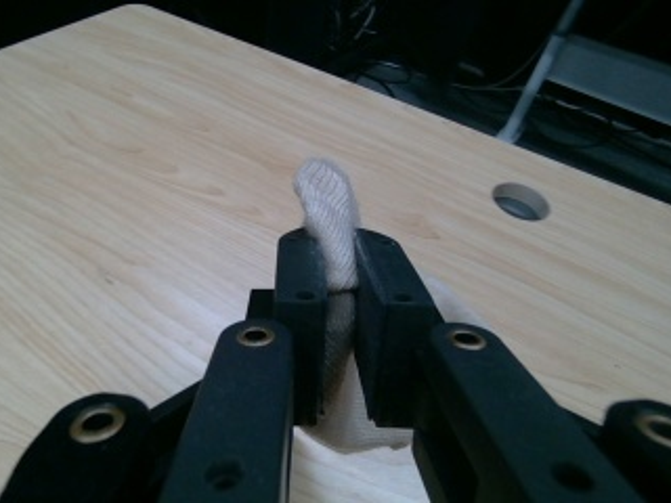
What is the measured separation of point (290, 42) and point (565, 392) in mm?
1425

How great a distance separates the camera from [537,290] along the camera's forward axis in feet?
1.127

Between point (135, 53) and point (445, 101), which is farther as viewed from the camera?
point (445, 101)

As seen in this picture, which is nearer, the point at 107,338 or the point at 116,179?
the point at 107,338

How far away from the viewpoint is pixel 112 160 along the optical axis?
0.372 metres

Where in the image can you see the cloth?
[326,219]

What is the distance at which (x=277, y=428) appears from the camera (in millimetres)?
54

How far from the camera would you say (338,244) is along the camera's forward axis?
104 mm

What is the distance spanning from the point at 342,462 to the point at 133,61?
1.521ft

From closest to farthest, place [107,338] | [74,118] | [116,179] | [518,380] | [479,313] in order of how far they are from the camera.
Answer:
[518,380] < [107,338] < [479,313] < [116,179] < [74,118]

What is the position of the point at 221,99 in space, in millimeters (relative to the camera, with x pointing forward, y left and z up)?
(458, 117, 156)

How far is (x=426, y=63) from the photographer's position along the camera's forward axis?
1.648 m

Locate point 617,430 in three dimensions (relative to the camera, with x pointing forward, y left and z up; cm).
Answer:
(5.9, -3.5, -2.2)

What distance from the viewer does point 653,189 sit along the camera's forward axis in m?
1.770

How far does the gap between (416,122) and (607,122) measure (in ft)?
6.098

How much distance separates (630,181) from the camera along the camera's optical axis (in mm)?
1780

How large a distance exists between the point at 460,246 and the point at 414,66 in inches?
60.45

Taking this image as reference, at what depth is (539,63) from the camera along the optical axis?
1463 mm
